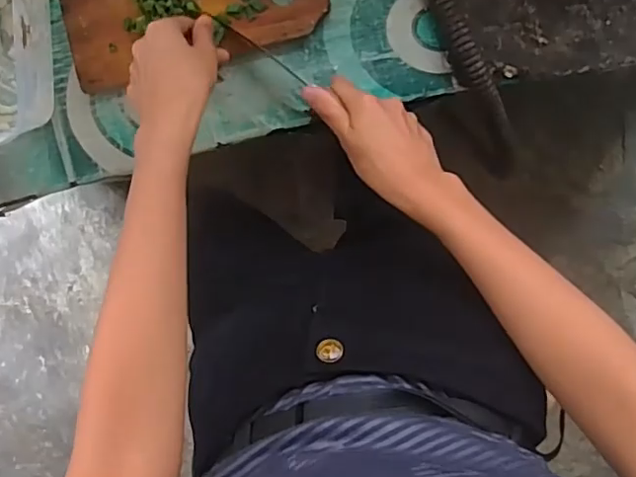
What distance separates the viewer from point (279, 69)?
0.528 meters

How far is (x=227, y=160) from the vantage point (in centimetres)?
141.3

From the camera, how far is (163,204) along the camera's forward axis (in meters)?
0.365

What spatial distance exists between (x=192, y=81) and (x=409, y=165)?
0.167m

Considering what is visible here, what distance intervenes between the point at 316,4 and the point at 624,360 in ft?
1.211

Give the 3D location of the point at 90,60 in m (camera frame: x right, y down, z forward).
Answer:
(-0.200, -0.160, 0.498)

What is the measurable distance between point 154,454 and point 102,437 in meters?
0.030

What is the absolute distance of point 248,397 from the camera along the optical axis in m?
0.400

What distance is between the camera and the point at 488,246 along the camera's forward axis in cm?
38.9

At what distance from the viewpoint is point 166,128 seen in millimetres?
377

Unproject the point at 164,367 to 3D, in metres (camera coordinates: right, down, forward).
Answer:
(-0.089, 0.075, 0.341)

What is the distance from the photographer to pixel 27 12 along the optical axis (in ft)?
1.443

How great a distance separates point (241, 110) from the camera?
529mm

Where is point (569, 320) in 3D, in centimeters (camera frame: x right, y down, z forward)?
(15.3, 4.9, 34.4)

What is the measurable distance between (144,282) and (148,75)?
0.152 metres

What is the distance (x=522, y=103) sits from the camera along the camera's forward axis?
1.362 meters
